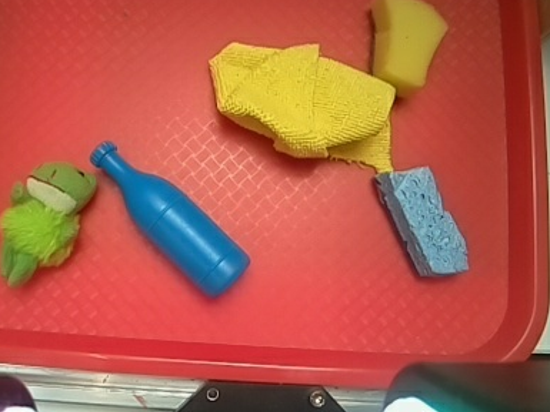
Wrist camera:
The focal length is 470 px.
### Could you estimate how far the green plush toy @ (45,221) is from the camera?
25.5 cm

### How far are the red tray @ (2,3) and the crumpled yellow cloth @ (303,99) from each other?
21.2 cm

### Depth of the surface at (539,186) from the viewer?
30.9 cm

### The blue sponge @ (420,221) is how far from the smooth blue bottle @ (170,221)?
14.4 cm

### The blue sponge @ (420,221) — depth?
28.8 cm

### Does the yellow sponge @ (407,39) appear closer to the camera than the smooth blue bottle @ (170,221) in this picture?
no

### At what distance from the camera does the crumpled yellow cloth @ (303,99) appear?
28.5 cm

